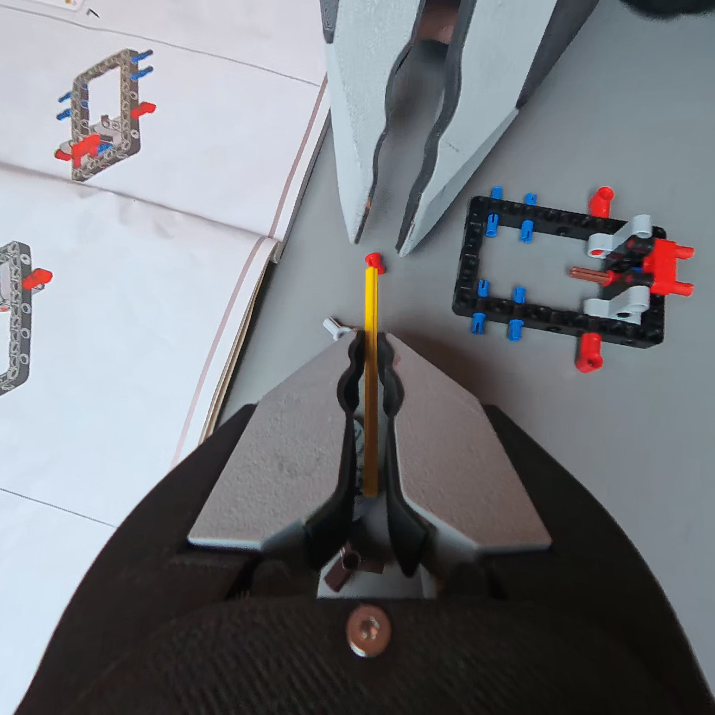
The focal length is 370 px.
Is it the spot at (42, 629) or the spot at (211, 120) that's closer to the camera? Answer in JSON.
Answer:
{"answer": "spot at (42, 629)"}
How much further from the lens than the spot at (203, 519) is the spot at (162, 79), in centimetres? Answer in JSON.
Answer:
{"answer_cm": 12.1}
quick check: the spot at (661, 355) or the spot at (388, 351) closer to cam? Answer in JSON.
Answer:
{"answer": "spot at (388, 351)"}
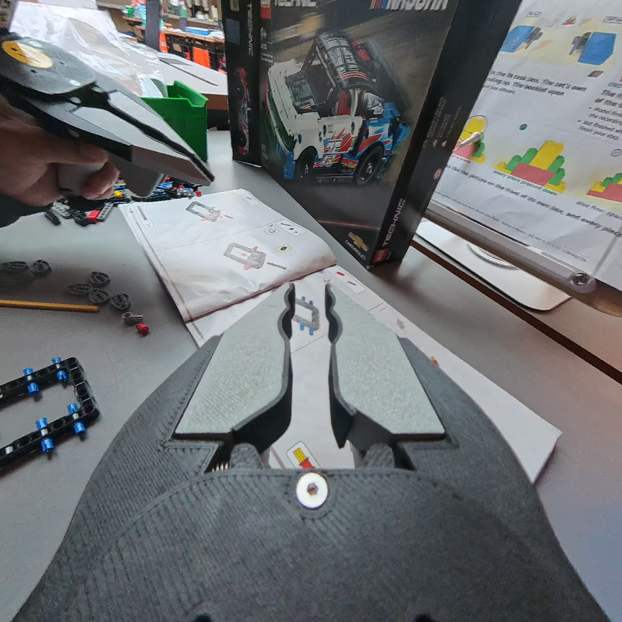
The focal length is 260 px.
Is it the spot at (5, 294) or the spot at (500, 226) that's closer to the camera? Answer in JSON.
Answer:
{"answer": "spot at (5, 294)"}
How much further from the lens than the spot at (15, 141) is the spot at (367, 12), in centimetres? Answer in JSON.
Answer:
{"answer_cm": 4.5}
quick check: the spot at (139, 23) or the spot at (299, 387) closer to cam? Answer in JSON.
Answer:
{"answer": "spot at (299, 387)"}
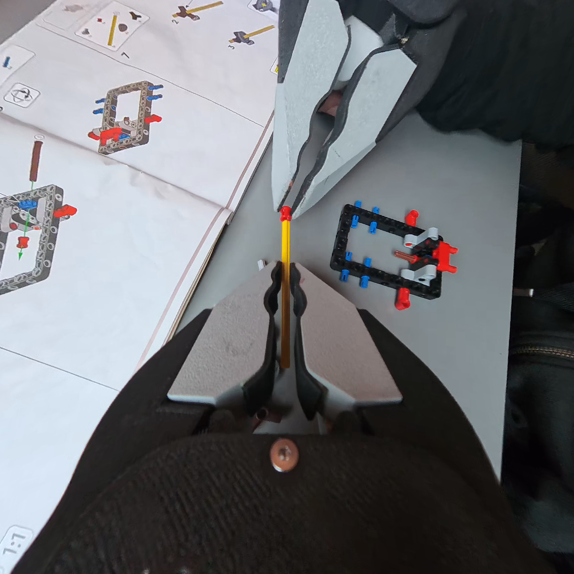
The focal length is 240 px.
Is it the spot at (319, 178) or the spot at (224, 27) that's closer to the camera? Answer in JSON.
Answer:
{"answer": "spot at (319, 178)"}
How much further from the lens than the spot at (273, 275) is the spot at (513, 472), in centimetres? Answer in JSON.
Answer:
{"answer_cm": 5.4}
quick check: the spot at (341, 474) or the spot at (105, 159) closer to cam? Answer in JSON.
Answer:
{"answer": "spot at (341, 474)"}
